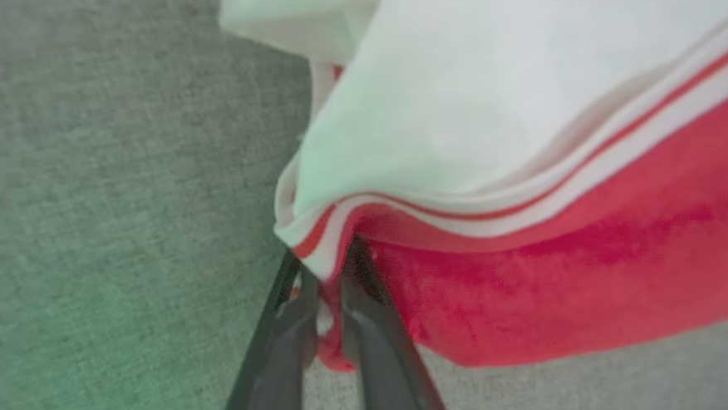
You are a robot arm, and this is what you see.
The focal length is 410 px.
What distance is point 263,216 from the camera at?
Approx. 9.1 centimeters.

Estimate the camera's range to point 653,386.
Approx. 15.8 centimeters.

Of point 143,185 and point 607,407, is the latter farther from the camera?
Yes.

